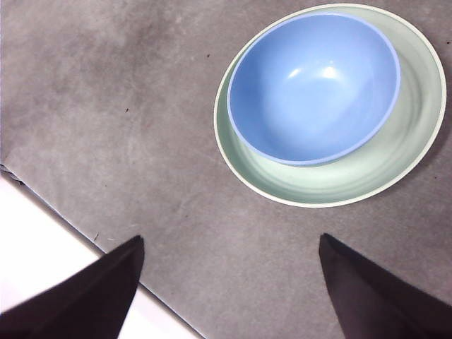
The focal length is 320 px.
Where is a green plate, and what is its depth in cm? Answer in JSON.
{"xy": [347, 180], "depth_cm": 27.7}
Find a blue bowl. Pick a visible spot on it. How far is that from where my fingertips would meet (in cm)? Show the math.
Where the fingertips would meet: pixel (234, 244), depth ≈ 12.3 cm
Blue bowl: pixel (313, 91), depth ≈ 32.1 cm
Ahead = object depth - fingertip depth = 32.1 - 12.3 = 19.8 cm
Right of the fingertips ≈ 8.1 cm
Down from the fingertips ≈ -10.7 cm
Distance = √(ahead² + right² + down²) = √(19.8² + 8.1² + (-10.7)²) = 23.9 cm
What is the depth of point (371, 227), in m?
0.264
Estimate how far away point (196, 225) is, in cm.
32.1
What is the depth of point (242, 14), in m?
0.380
